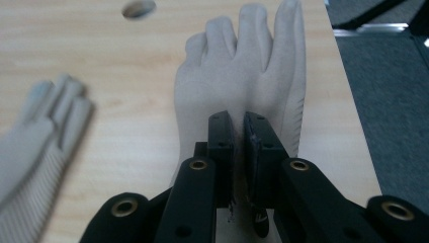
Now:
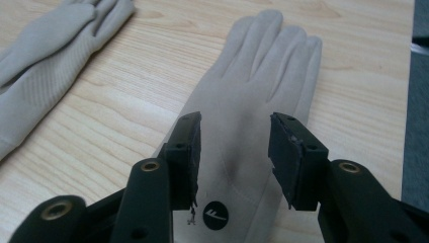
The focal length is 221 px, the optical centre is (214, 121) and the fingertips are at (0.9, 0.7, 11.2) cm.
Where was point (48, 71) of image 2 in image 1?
[21, 204]
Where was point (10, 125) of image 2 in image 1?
out of view
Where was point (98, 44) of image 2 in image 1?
[67, 154]
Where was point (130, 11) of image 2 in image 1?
[88, 108]
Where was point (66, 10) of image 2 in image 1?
[25, 136]
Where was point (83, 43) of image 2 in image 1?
[51, 160]
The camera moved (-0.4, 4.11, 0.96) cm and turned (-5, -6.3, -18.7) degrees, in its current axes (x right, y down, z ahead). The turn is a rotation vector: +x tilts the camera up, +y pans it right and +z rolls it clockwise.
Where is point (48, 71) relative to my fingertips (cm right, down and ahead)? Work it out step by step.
Match in image 1: (21, 204)
Lens distortion: small
With the camera's turn undone = (21, 204) rotated by (5, 6.3, 18.7) degrees = (51, 122)
Parallax in y = 122 − 71 = 51 px
Pixels from centre = 122 − 121 = 1 px
Depth = (focal length × move down − pixels from centre × move ahead) / parallax = (221 × 4.11 − 1 × 0.96) / 51 = (908.31 − 0.96) / 51 = 907.35 / 51 = 17.8 cm
Right of the camera = (x − centre x) × depth / focal length = (48 − 214) × 17.8 / 221 = -13.4 cm
Down from the camera = (y − centre y) × depth / focal length = (71 − 121) × 17.8 / 221 = -4.0 cm
Offset = (right, down, depth) − fingertips = (-13.4, -4.0, 17.8) − (0.9, 0.7, 11.2) = (-14.3, -4.7, 6.6) cm
Between the fingers? no
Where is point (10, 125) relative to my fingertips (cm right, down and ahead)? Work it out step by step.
Match in image 1: out of view, so can't triangulate
Depth ≈ 16.1 cm
Right of the camera = (x − centre x) × depth / focal length = (10 − 214) × 16.1 / 221 = -14.9 cm
Down from the camera = (y − centre y) × depth / focal length = (125 − 121) × 16.1 / 221 = 0.3 cm
Offset = (right, down, depth) − fingertips = (-14.9, 0.3, 16.1) − (0.9, 0.7, 11.2) = (-15.8, -0.4, 4.9) cm
Between the fingers? no
